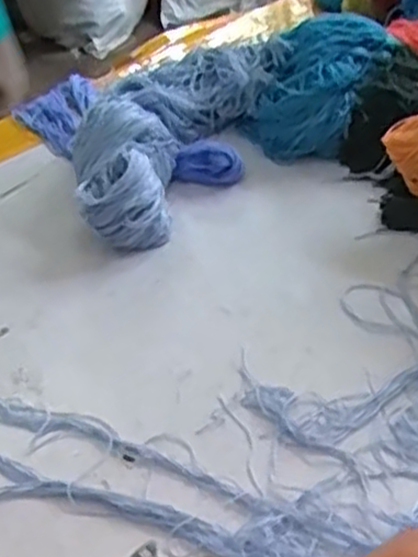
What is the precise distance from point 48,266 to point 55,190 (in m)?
0.108

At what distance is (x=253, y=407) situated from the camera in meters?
0.525

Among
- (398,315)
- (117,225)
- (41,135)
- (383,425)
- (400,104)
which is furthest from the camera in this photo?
(41,135)

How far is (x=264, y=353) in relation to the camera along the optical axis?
1.844 ft

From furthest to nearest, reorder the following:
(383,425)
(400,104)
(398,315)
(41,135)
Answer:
(41,135), (400,104), (398,315), (383,425)

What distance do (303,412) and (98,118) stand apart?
1.133 ft

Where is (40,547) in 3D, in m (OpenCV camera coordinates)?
(-0.104, 0.165, 0.459)

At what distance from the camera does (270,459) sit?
0.488 m

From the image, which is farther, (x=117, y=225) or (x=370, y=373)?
(x=117, y=225)

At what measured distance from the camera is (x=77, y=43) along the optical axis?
8.306 feet

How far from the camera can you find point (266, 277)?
630mm

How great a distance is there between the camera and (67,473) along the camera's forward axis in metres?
0.490

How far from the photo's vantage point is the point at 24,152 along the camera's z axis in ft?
2.696

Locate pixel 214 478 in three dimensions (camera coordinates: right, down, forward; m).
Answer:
(0.004, 0.128, 0.480)

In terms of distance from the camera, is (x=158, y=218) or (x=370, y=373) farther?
(x=158, y=218)

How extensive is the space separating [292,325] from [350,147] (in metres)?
0.238

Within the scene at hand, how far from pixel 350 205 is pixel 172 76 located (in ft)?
0.804

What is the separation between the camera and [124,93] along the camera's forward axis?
2.406ft

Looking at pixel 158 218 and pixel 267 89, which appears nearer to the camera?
pixel 158 218

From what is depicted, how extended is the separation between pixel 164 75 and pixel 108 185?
0.210 metres

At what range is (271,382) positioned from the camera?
0.541 metres

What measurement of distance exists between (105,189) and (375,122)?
0.873 feet

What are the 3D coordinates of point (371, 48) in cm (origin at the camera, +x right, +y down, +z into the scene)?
(15.6, -21.9, 75.2)
